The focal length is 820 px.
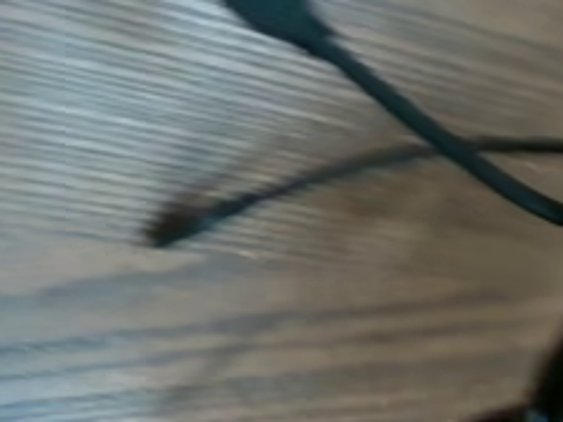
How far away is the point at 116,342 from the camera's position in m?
0.254

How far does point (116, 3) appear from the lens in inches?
9.28

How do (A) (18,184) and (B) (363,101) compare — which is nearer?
(A) (18,184)

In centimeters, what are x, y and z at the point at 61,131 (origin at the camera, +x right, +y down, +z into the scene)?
(-6.3, -2.3, 23.7)

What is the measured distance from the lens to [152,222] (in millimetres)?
251

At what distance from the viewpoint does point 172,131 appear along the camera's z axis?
0.249 metres

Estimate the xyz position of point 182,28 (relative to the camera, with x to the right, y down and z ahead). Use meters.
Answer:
(-0.030, -0.055, 0.244)

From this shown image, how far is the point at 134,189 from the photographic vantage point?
0.812 feet

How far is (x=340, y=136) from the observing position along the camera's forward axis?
0.879 feet

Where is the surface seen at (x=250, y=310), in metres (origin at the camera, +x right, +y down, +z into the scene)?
(-0.010, 0.032, 0.268)

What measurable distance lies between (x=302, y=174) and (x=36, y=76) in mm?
87

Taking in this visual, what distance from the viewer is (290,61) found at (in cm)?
25.7

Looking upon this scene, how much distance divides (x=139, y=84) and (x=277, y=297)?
3.25 inches

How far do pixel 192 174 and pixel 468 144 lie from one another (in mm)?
100

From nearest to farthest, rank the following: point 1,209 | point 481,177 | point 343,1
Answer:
point 1,209 → point 343,1 → point 481,177

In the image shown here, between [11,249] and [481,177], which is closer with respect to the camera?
[11,249]

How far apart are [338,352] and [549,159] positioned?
106 millimetres

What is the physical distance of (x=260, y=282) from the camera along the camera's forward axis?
267mm

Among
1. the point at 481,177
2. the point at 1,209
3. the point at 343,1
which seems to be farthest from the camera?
the point at 481,177

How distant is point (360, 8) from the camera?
10.33 inches

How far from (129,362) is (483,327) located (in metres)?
0.130

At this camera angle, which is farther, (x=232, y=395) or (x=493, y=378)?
(x=493, y=378)

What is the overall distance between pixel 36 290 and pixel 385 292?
0.380 ft
